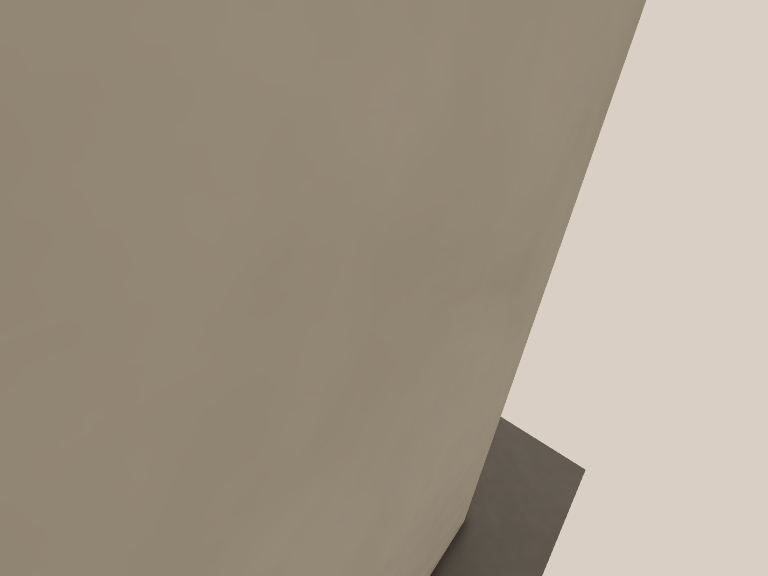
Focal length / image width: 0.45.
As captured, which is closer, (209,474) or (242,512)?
(209,474)

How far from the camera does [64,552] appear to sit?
0.429ft

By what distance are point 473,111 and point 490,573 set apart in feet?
4.083

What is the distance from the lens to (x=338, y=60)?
5.39 inches

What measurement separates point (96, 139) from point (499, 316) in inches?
17.53

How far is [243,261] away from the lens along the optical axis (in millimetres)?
140

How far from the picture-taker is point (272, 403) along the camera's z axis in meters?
0.187

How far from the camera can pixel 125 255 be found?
0.353ft

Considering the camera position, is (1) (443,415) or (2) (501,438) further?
(2) (501,438)

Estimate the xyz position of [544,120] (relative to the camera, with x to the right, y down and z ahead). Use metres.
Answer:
(0.142, -0.149, 0.320)

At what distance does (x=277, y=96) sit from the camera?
0.124 metres

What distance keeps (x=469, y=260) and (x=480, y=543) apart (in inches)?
44.33

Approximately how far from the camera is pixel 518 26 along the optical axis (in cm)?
22.5

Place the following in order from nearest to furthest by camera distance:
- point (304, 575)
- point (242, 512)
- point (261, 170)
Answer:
1. point (261, 170)
2. point (242, 512)
3. point (304, 575)

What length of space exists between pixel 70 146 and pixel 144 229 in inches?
1.06

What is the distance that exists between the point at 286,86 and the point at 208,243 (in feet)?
0.200

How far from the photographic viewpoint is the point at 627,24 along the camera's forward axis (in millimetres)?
393

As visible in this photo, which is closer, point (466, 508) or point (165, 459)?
point (165, 459)

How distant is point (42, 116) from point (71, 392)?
79mm

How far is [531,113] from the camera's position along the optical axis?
29.2cm

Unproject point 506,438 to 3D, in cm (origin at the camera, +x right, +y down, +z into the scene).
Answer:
(46.9, 57.6, 138.0)

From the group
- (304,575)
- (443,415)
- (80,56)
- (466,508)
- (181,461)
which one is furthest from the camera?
(466,508)

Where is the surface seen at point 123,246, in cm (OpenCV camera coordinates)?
(-7.7, -1.2, 10.6)
